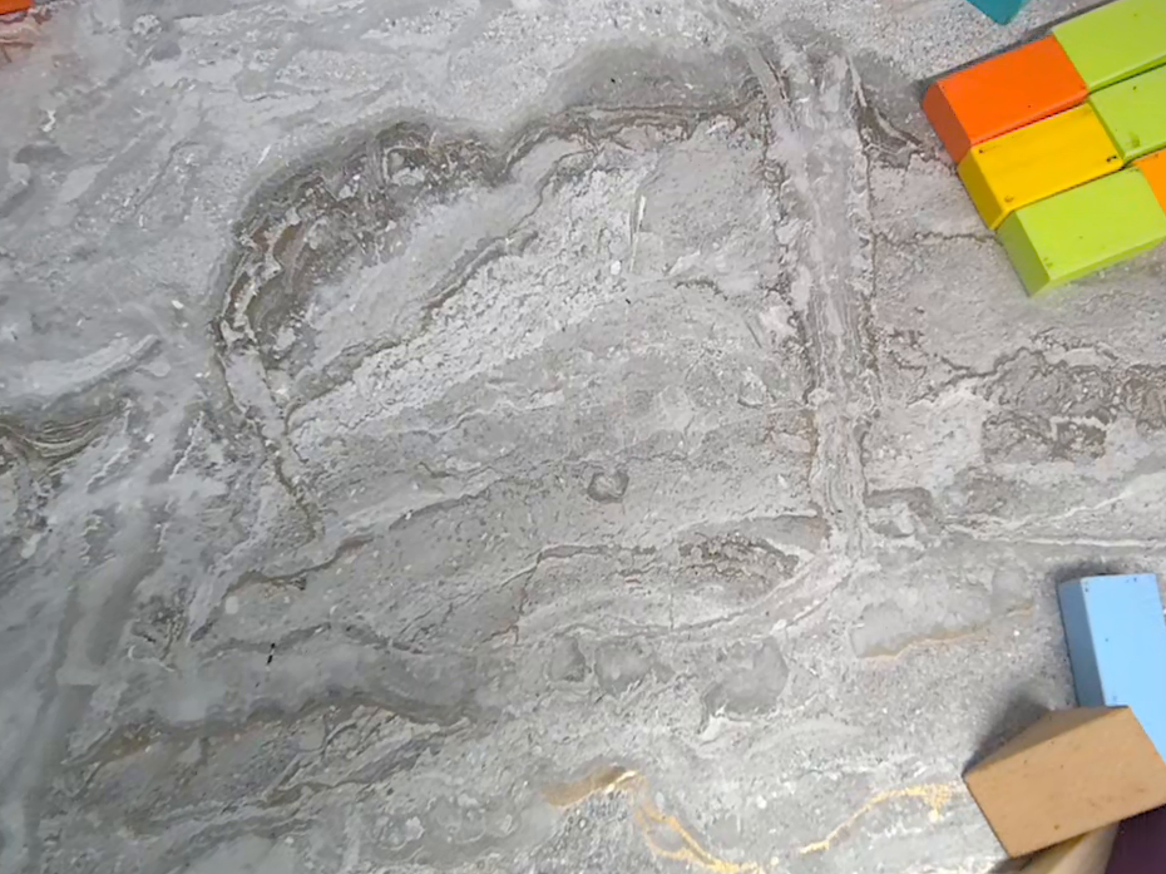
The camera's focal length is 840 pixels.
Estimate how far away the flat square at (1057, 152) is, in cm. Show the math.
Actual size ≈ 6.1 cm
Opposite edges: (970, 193), (1106, 130)
Size in pixels = √((1106 − 970)² + (193 − 130)²) = 150 px
Distance from the camera = focal length × actual size / size in pixels = 840 × 6.1 / 150 = 34.2 cm
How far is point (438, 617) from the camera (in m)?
0.272
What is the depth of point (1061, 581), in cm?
30.1
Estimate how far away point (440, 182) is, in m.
0.311
